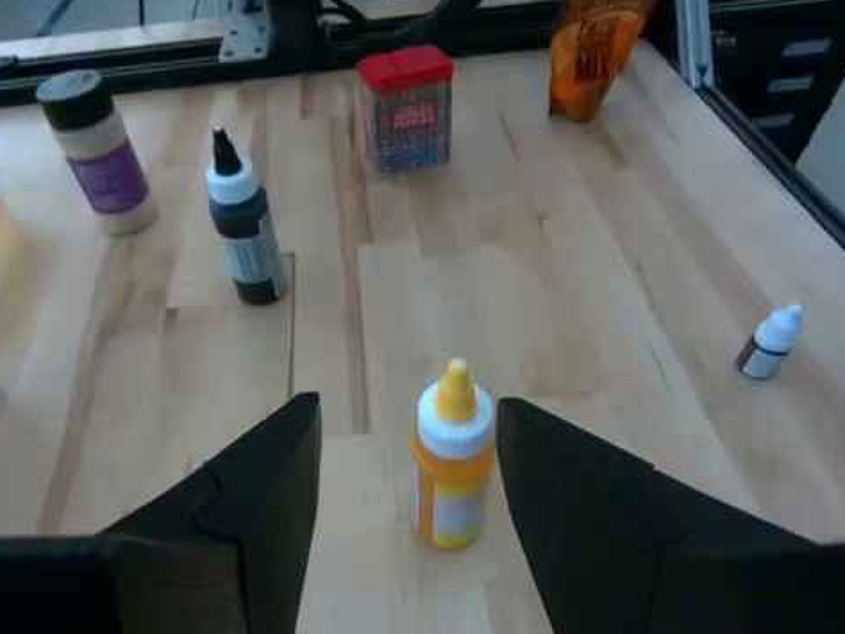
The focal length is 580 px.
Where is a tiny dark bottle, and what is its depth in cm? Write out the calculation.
Location: (238, 202)
Endpoints: (215, 223), (268, 210)
Apparent span = sqrt((268 - 215)^2 + (223 - 210)^2) = 55 px
Actual span ≈ 3.2 cm
Distance from the camera = focal length * actual span / apparent span = 580 * 3.2 / 55 = 33.7 cm
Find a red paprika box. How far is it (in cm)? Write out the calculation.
Location: (406, 77)
Endpoints: (404, 48), (412, 170)
Apparent span = sqrt((412 - 404)^2 + (170 - 48)^2) = 122 px
Actual span ≈ 9.0 cm
Distance from the camera = focal length * actual span / apparent span = 580 * 9.0 / 122 = 42.8 cm
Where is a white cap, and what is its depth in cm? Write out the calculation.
Location: (778, 331)
Endpoints: (768, 350), (791, 304)
Apparent span = sqrt((791 - 768)^2 + (350 - 304)^2) = 51 px
Actual span ≈ 2.6 cm
Distance from the camera = focal length * actual span / apparent span = 580 * 2.6 / 51 = 29.6 cm
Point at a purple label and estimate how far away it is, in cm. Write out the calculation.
Location: (111, 179)
Endpoints: (82, 190), (139, 169)
Apparent span = sqrt((139 - 82)^2 + (190 - 169)^2) = 61 px
Actual span ≈ 4.3 cm
Distance from the camera = focal length * actual span / apparent span = 580 * 4.3 / 61 = 40.9 cm
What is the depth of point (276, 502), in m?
0.071
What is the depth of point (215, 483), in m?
0.070
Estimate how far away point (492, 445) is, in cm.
21.4
